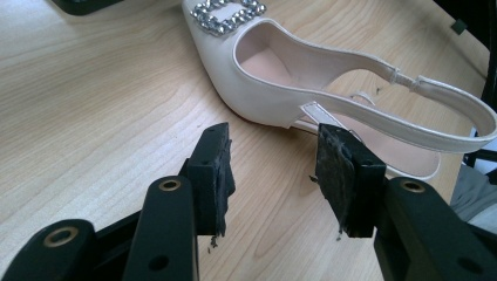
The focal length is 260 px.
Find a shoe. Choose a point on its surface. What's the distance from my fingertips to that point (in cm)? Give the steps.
Where the fingertips would meet: pixel (271, 145), depth ~ 11.2 cm
Shoe: pixel (271, 72), depth ~ 24.3 cm
Forward = object depth - fingertip depth = 24.3 - 11.2 = 13.1 cm
Right of the fingertips ~ 1.2 cm
Down from the fingertips ~ -6.7 cm
Total distance = sqrt(forward**2 + right**2 + down**2) = sqrt(13.1**2 + 1.2**2 + (-6.7)**2) = 14.8 cm
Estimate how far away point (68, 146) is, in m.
0.161
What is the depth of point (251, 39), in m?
0.233
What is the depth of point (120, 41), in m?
0.205
